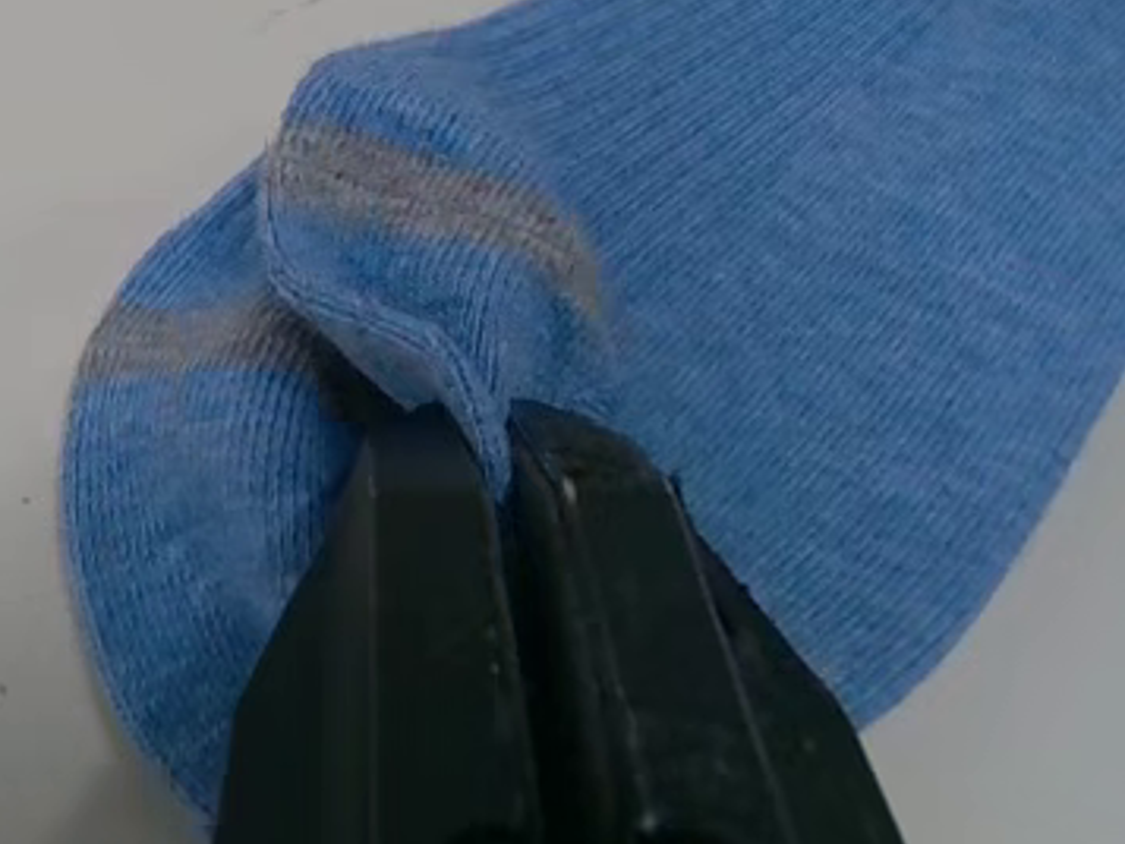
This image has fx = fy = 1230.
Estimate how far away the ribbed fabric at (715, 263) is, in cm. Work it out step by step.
Physical span: about 7.8 cm
Endpoints: (533, 1), (965, 625)
Apparent span = sqrt((965 - 533)^2 + (625 - 1)^2) = 759 px
Distance from the camera = focal length * physical span / apparent span = 1230 * 7.8 / 759 = 12.6 cm
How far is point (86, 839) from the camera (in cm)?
10.0
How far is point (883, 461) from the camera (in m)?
0.118
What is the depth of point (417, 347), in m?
0.088
